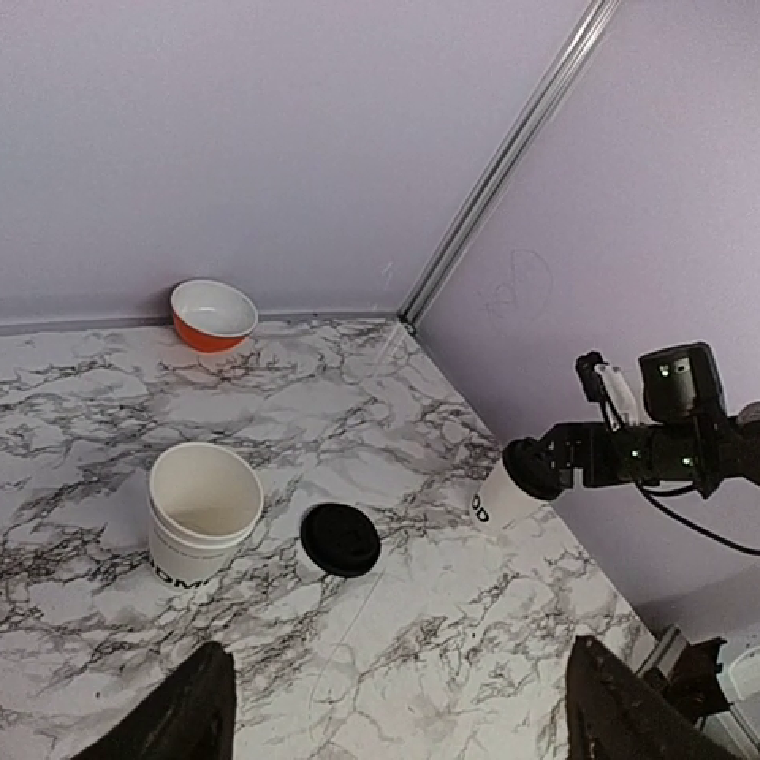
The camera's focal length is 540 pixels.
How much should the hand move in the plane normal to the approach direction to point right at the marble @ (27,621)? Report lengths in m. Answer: 0.299 m left; 0.224 m down.
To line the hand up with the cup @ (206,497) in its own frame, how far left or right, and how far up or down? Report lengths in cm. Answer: 15.7 cm left; 16.7 cm down.
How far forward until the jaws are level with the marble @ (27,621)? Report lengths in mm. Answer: 165 mm.
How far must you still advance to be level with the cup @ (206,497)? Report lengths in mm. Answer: 279 mm.
